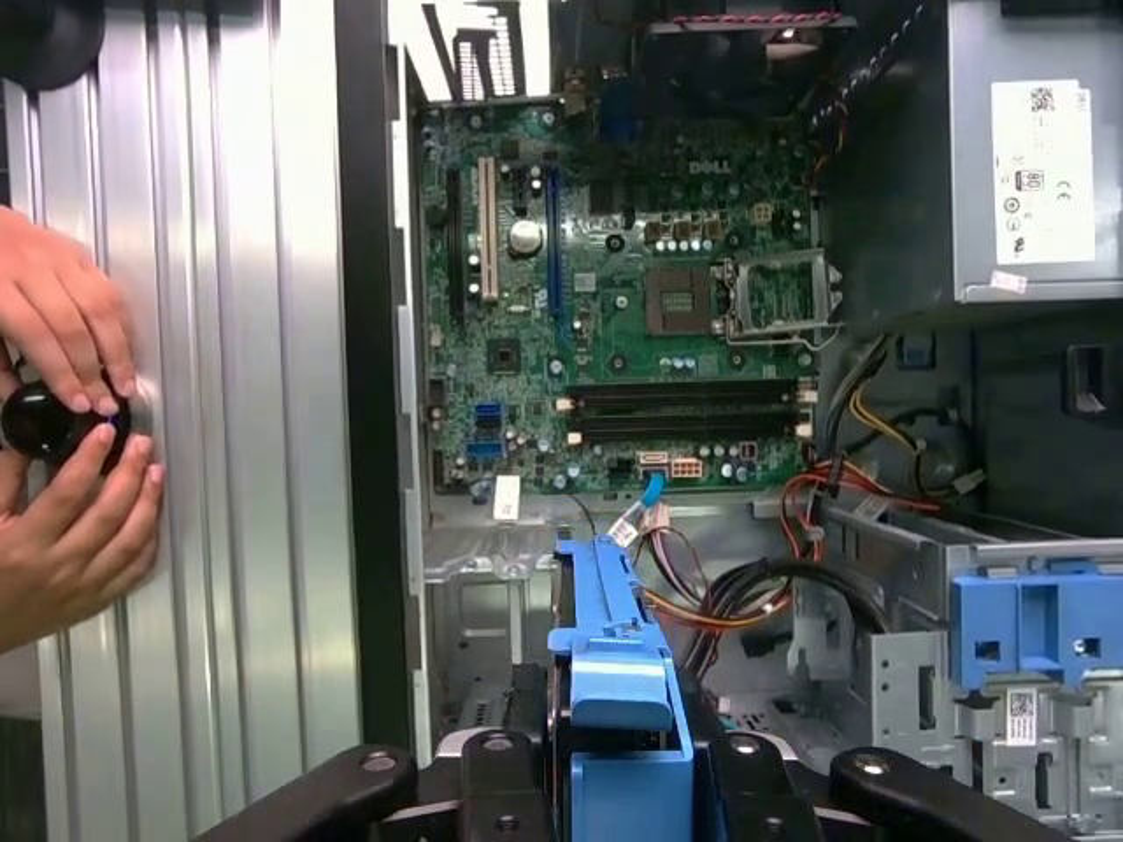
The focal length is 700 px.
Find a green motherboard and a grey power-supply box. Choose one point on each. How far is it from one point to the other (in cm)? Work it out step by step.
Green motherboard: pixel (630, 316), depth ≈ 43.5 cm
Grey power-supply box: pixel (1034, 158), depth ≈ 29.5 cm
Difference in the image plane ≈ 16.6 cm
Depth difference = 43.5 - 29.5 = 14.0 cm
Total distance = √(difference in the image plane² + depth difference²) = √(16.6² + 14.0²) = 21.7 cm
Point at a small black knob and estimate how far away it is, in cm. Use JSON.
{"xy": [50, 425], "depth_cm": 40.2}
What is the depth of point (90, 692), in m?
0.454
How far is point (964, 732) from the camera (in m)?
0.298
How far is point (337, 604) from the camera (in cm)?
45.7
